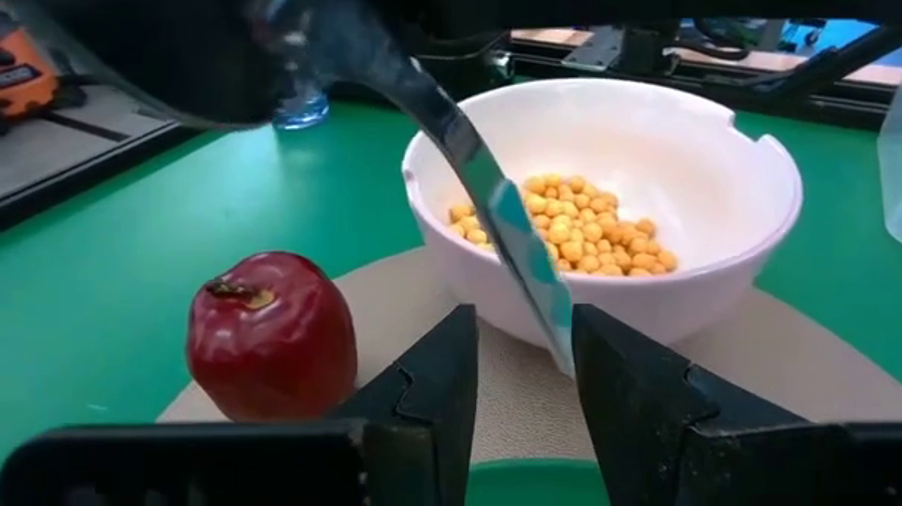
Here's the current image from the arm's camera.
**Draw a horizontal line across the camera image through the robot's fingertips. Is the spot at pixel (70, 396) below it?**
Yes.

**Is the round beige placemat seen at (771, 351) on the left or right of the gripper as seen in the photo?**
Right.

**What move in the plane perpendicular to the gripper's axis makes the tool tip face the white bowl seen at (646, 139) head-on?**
Right 9.1 cm, up 1.4 cm.

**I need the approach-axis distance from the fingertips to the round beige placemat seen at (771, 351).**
About 12.2 cm.

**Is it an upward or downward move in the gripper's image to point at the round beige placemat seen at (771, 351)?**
Down.

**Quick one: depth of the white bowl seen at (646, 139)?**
About 29.7 cm.

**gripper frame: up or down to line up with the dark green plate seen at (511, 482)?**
Down.

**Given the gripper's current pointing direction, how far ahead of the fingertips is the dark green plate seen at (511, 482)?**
About 3.6 cm.

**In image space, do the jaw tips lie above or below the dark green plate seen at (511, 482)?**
Above.

